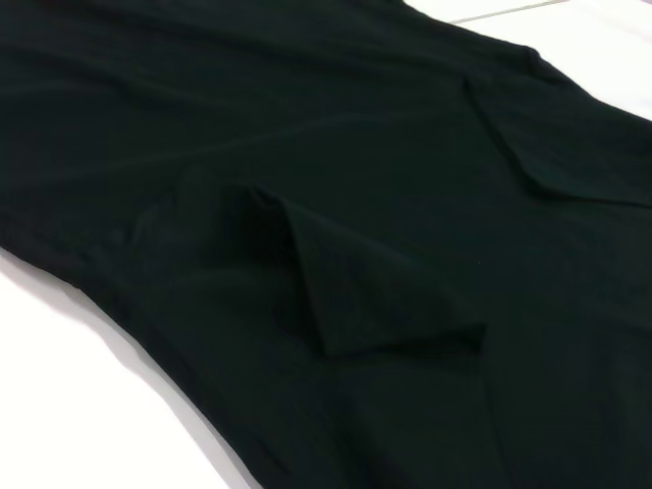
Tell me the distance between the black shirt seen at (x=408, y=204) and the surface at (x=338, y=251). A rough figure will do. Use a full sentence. In the real scene, the black shirt seen at (x=408, y=204) and the surface at (x=338, y=251) are separated by 9 cm, point to point.
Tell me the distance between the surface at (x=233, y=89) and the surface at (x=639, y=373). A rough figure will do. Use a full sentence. In the real scene, the surface at (x=233, y=89) and the surface at (x=639, y=373) are separated by 33 cm, point to point.
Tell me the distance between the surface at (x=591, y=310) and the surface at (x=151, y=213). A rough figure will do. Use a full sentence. In the real scene, the surface at (x=591, y=310) and the surface at (x=151, y=213) are separated by 25 cm, point to point.
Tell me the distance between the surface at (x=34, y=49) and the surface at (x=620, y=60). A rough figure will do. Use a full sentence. In the real scene, the surface at (x=34, y=49) and the surface at (x=620, y=60) are separated by 56 cm, point to point.
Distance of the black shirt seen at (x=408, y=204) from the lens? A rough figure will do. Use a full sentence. The camera is separated from the black shirt seen at (x=408, y=204) by 39 cm.
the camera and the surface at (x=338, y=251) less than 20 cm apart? No.
